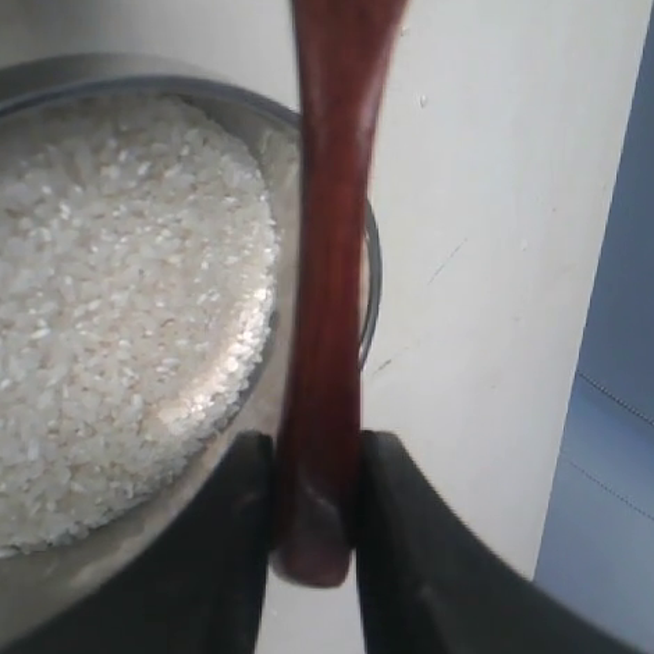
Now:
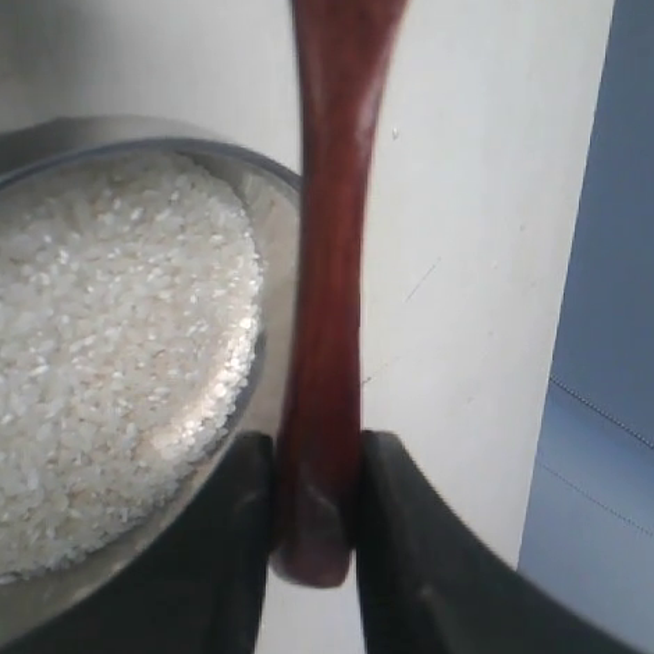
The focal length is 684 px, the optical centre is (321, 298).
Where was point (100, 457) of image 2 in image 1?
[105, 428]
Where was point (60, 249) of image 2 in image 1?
[61, 203]
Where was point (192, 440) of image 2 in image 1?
[202, 415]
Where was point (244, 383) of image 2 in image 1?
[257, 358]
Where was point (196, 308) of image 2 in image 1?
[208, 275]
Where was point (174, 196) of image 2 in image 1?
[184, 152]
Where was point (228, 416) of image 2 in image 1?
[240, 392]
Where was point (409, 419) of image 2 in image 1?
[430, 405]
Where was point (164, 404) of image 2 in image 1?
[173, 376]
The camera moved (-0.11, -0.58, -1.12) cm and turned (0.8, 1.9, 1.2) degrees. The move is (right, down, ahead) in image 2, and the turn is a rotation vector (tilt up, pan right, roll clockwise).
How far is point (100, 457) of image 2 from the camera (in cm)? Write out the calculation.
Same point in image 1: (105, 428)
Lens distortion: small
With the camera's turn undone = (105, 428) rotated by (-0.8, -1.9, -1.2) degrees = (82, 444)
Parallax in x = 82 - 100 = -18 px
Pixels from centre = 82 - 321 = -239 px
Depth = (focal length * move right - pixels from centre * move ahead) / parallax = (684 * (-0.11) - (-239) * (-1.12)) / (-18) = (-75.24 - 267.68) / (-18) = -342.92 / (-18) = 19.1 cm
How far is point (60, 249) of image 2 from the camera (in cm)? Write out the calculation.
Same point in image 1: (61, 203)
Lens distortion: small
With the camera's turn undone = (61, 203) rotated by (-0.8, -1.9, -1.2) degrees = (33, 217)
Parallax in y = 217 - 249 = -32 px
Pixels from centre = 217 - 298 = -81 px
Depth = (focal length * move down - pixels from centre * move ahead) / parallax = (684 * (-0.58) - (-81) * (-1.12)) / (-32) = (-396.72 - 90.72) / (-32) = -487.44 / (-32) = 15.2 cm
